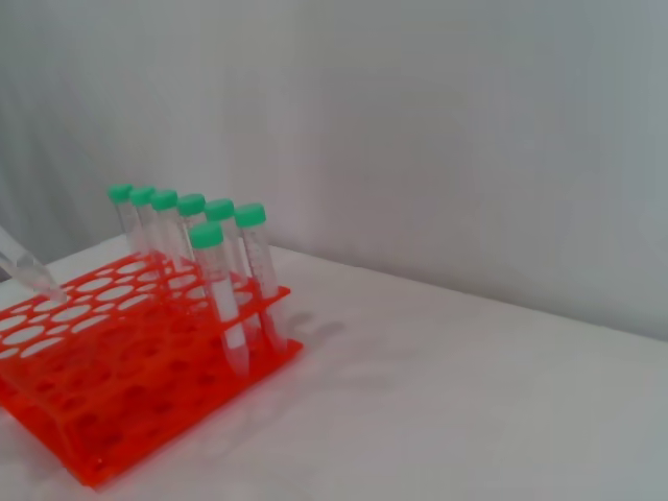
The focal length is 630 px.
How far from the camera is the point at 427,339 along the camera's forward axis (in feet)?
1.548

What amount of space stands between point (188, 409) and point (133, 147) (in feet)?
1.561

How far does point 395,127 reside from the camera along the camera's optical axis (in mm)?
509

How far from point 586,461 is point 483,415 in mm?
64

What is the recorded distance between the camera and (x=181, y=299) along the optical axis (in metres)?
0.486

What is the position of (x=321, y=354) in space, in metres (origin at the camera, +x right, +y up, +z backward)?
(-0.014, -0.076, -0.472)

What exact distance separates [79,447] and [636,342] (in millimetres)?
363

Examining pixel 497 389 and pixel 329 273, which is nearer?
pixel 497 389

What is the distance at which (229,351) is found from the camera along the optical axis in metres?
0.426

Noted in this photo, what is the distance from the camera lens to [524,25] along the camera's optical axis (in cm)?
40.8

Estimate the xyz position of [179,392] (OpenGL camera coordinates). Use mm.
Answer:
(-110, -96, -432)

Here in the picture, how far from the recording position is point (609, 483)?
0.326 metres

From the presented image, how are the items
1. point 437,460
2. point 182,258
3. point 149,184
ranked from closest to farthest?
point 437,460 → point 182,258 → point 149,184

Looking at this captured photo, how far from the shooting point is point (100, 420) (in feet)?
1.363

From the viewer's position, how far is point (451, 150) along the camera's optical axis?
1.582 ft

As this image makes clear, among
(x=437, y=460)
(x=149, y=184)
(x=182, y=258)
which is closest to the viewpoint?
(x=437, y=460)

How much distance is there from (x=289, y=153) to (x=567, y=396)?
33.8 centimetres

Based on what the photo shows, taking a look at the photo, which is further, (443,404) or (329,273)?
(329,273)

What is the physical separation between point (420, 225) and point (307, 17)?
0.195 metres

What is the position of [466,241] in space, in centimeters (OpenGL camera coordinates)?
(10.1, 0.9, -51.0)

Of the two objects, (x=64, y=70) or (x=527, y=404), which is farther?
(x=64, y=70)

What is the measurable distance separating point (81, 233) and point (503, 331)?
769 millimetres

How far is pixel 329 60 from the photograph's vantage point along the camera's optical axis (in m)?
0.525
